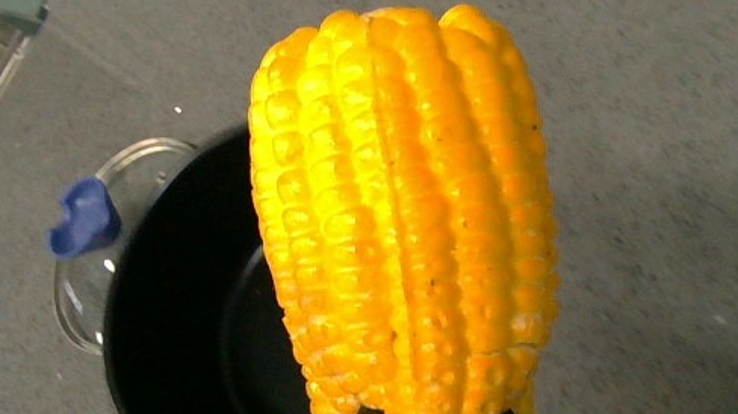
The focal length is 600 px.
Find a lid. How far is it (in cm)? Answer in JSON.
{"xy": [103, 206], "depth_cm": 41.5}
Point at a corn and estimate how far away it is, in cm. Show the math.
Location: (403, 198)
Opposite edges: (289, 331), (554, 295)
Size in the image = √((554 - 289)² + (331 - 295)²) = 267 px
Physical size ≈ 4.1 cm
Depth = focal length × physical size / size in the image = 600 × 4.1 / 267 = 9.2 cm
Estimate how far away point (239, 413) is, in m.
0.341
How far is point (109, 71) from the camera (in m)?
0.573
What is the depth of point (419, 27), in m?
0.091
